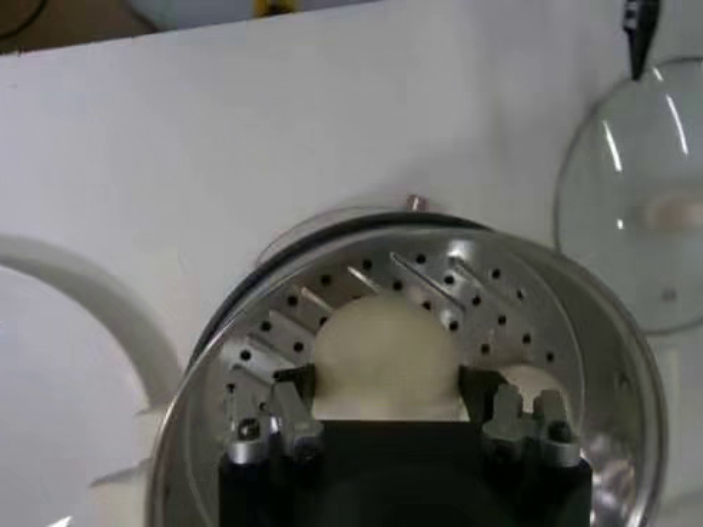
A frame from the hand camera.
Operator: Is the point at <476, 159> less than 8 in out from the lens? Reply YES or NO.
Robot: NO
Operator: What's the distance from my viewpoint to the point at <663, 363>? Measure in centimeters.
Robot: 51.9 cm
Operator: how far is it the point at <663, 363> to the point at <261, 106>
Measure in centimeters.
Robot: 51.2 cm
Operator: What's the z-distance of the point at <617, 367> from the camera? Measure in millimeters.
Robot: 290 mm
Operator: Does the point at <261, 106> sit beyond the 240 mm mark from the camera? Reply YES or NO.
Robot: YES
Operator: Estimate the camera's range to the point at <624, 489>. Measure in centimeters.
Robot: 28.7 cm
